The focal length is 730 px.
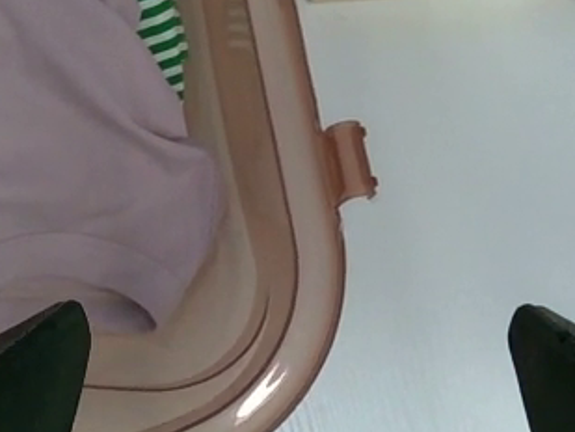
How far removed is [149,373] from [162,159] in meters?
0.110

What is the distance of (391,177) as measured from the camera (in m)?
0.460

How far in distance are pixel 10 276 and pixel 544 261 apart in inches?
12.75

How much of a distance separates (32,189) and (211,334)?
11.7 cm

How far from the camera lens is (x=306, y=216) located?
34.2cm

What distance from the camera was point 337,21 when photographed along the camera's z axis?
1.568 feet

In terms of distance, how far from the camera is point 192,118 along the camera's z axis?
1.422 ft

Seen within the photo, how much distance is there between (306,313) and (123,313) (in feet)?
0.350

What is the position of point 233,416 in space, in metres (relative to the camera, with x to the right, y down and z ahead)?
(-0.023, 0.086, 0.311)

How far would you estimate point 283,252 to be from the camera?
354 mm

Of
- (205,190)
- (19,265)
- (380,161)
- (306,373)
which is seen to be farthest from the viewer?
(380,161)

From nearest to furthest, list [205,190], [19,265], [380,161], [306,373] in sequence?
[306,373] < [19,265] < [205,190] < [380,161]

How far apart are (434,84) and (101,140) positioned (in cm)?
22.8

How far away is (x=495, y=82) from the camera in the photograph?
1.615 feet

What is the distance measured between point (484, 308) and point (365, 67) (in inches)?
6.80

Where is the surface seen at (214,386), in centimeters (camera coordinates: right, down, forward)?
(-3.5, 8.2, 35.0)

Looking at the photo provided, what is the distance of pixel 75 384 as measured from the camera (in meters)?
0.140

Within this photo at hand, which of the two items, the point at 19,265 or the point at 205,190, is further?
the point at 205,190

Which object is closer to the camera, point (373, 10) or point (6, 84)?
point (6, 84)

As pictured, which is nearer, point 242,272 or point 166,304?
point 166,304

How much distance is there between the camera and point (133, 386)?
0.365m

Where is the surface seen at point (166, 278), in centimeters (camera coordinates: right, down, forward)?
(-6.2, 3.2, 37.9)

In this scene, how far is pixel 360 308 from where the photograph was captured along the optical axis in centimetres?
43.7
